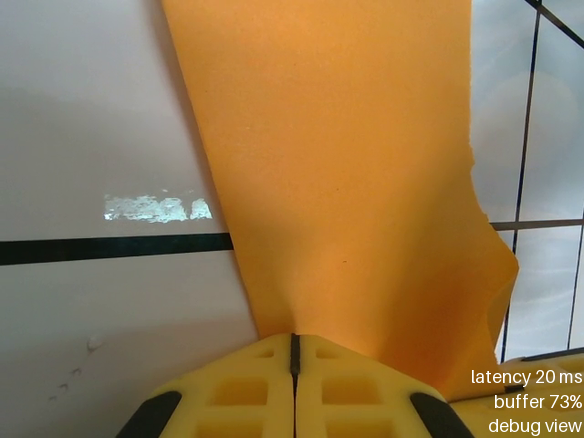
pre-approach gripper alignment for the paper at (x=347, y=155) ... 14 mm right; 45 mm up
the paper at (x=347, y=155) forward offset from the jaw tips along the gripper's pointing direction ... 25 mm
